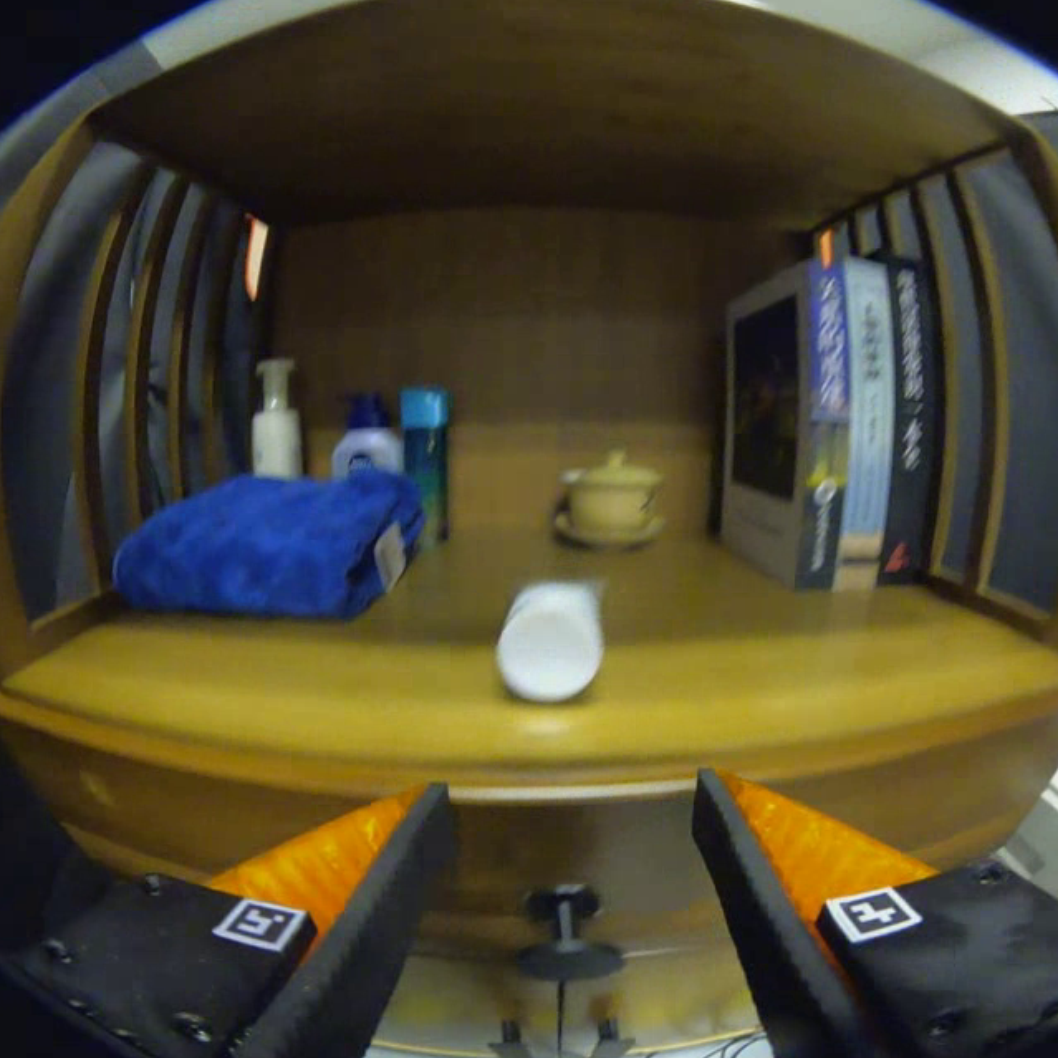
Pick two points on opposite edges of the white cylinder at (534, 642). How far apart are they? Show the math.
Actual size ≈ 3.8 cm
Opposite edges: (497, 642), (603, 642)
Apparent size = 603 - 497 = 106 px
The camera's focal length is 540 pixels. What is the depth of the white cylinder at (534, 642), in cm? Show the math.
Distance = focal length · actual size / apparent size = 540 · 3.8 / 106 = 19.4 cm
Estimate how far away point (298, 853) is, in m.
0.095
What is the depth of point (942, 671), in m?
0.214
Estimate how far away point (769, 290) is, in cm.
34.0
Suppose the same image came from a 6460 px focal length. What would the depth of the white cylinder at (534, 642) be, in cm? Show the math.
Distance = focal length · actual size / apparent size = 6460 · 3.8 / 106 = 231.6 cm
